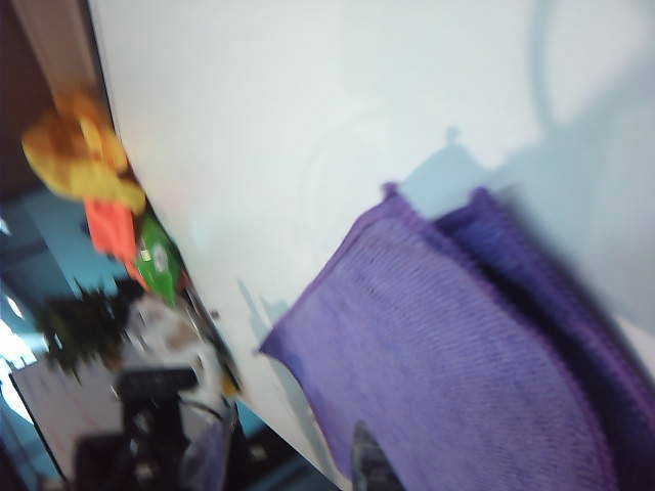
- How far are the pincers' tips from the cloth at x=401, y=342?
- 0.118 m
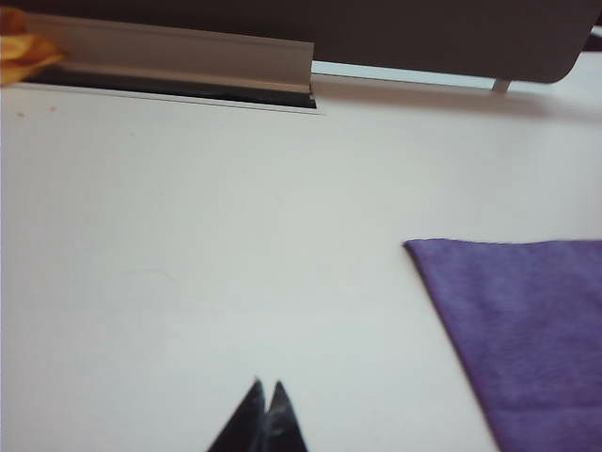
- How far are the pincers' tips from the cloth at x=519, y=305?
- 0.256 m
